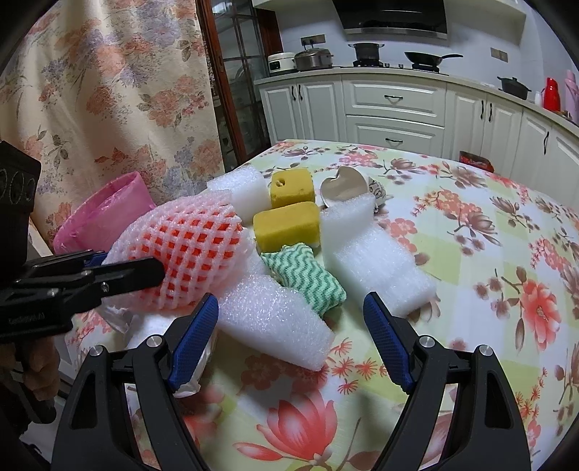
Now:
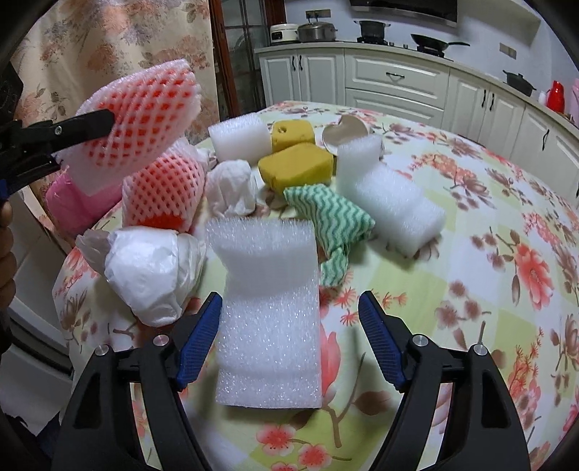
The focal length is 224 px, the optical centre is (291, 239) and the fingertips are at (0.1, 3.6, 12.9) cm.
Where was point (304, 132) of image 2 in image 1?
[302, 186]
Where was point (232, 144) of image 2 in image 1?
[230, 203]
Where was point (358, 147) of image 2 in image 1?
[344, 214]
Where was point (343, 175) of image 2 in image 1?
[328, 244]
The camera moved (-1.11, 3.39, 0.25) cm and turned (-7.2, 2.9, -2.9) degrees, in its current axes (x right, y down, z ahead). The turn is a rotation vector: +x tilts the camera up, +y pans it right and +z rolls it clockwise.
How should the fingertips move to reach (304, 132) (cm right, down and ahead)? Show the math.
Same point in image 1: (302, 186)
Lens distortion: too large to triangulate
Depth ≈ 25.2 cm
Right of the camera ≈ 1.6 cm
Down from the camera ≈ -13.1 cm
Offset = (right, down, depth) - fingertips = (1.6, -13.1, 25.2) - (0.1, 3.6, 12.9) = (1.5, -16.7, 12.3) cm
Would the fingertips close on that exact spot? no
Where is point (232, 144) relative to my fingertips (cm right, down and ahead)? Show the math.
Same point in image 1: (230, 203)
Lens distortion: too large to triangulate
Depth ≈ 23.7 cm
Right of the camera ≈ -6.8 cm
Down from the camera ≈ -11.0 cm
Offset = (right, down, depth) - fingertips = (-6.8, -11.0, 23.7) - (0.1, 3.6, 12.9) = (-6.9, -14.6, 10.8) cm
Would the fingertips close on that exact spot? no
